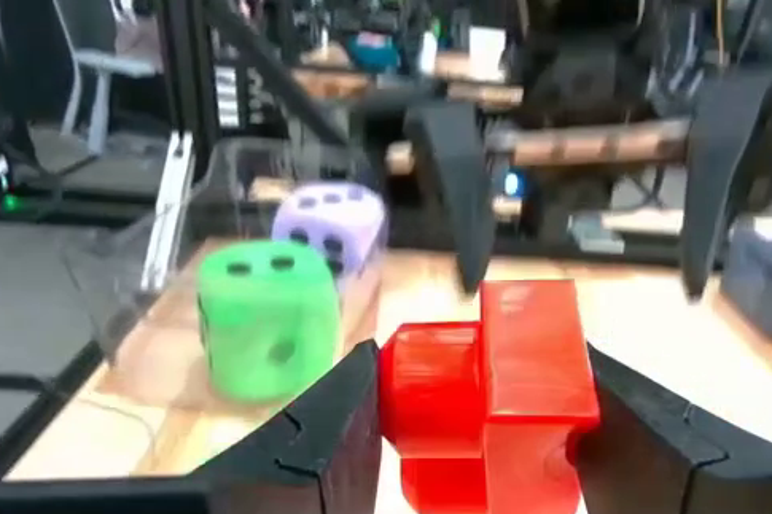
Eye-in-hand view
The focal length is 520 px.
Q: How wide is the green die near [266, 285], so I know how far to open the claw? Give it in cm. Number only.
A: 8.0
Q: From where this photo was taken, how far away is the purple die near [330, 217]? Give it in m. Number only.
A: 0.413
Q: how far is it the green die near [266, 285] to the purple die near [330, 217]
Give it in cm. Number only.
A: 12.3
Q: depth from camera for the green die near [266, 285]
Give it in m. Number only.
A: 0.303
